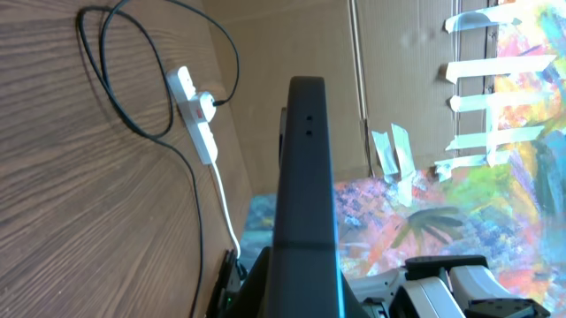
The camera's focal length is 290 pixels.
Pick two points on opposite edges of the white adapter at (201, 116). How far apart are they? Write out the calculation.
True size ~ 19.9 cm
Endpoints: (181, 67), (217, 155)
Size in the image = sqrt((217 - 181)**2 + (155 - 67)**2) = 95 px
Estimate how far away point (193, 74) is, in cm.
66.2
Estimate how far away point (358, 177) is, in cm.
104.4
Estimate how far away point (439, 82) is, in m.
0.926
